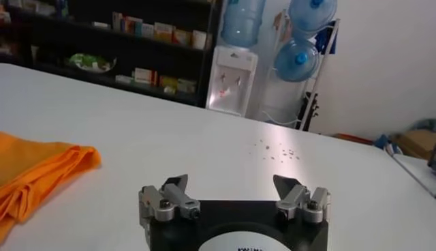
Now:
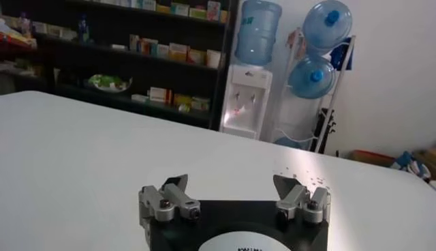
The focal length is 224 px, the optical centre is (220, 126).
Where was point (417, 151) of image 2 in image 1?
[394, 134]
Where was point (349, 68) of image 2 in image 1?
[333, 52]
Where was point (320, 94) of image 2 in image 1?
[304, 77]
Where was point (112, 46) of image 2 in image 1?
[93, 24]
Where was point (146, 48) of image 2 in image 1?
[130, 26]
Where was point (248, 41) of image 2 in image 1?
[234, 22]
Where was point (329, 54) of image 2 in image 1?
[314, 37]
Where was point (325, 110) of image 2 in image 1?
[309, 94]
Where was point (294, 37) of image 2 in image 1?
[280, 19]
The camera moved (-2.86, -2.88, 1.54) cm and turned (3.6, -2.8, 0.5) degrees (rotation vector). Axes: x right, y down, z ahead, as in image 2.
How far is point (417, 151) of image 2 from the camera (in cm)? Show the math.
In image 1: (394, 134)
Lens distortion: small
Corrected for the turn = (394, 134) rotated by (-3.6, 2.8, -0.5) degrees = (413, 147)
Disparity in x = 413 - 417 = -4 px, too small to triangulate
Depth by eye ~ 182.5 cm
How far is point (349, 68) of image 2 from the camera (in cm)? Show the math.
In image 1: (333, 52)
Lens distortion: small
Corrected for the turn = (333, 52) rotated by (-3.6, 2.8, -0.5) degrees = (344, 65)
Disparity in x = 344 - 349 = -5 px, too small to triangulate
Depth by eye ~ 142.0 cm
